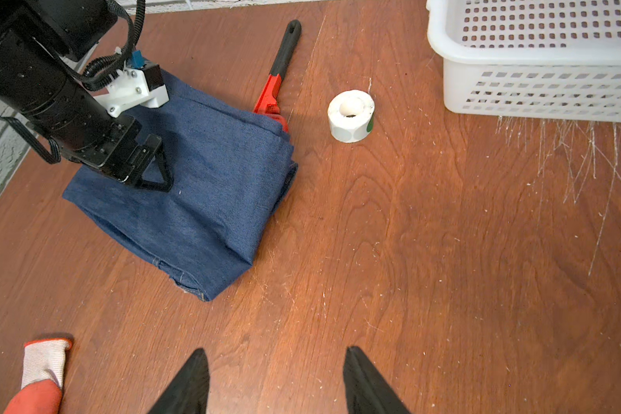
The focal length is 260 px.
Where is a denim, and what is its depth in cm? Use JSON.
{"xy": [193, 229], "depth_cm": 30.4}
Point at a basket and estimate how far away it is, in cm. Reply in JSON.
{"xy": [587, 49], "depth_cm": 18.3}
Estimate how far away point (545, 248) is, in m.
0.238
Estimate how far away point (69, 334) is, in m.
0.340
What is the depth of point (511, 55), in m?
0.199
